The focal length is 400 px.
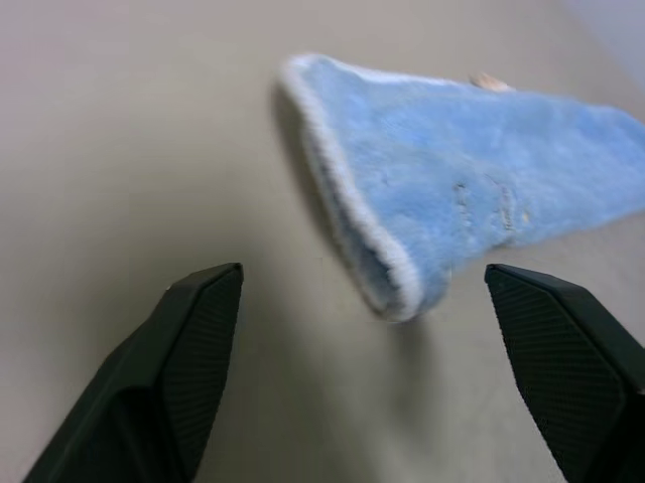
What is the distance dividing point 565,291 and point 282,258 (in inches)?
2.92

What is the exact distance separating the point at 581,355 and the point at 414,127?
0.11m

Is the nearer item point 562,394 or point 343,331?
point 562,394

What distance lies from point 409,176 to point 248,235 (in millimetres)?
57

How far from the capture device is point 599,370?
62 mm

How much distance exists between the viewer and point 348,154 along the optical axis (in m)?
0.13

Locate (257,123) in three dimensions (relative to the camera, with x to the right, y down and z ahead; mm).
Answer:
(-23, -42, 142)

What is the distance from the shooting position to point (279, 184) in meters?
0.13

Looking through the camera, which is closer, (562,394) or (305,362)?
(562,394)

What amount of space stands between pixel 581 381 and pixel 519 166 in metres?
0.15

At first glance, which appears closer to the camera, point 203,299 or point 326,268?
point 203,299

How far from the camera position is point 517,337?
89mm

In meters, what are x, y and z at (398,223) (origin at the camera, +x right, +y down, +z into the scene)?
(0.023, -0.005, 0.121)

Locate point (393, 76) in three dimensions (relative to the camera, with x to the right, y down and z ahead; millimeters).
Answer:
(32, -75, 180)

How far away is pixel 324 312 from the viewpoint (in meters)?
0.12

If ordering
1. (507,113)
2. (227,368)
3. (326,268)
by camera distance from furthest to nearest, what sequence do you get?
(507,113), (326,268), (227,368)

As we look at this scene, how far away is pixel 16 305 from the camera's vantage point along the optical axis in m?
0.09

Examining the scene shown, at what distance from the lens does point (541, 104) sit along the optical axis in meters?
0.23

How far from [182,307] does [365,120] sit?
0.10 m

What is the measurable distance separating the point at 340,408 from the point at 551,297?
0.201 ft

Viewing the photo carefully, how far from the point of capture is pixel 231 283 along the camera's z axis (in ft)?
0.30

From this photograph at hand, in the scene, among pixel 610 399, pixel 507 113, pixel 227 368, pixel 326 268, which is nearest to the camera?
pixel 610 399

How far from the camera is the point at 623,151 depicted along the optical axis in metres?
0.27
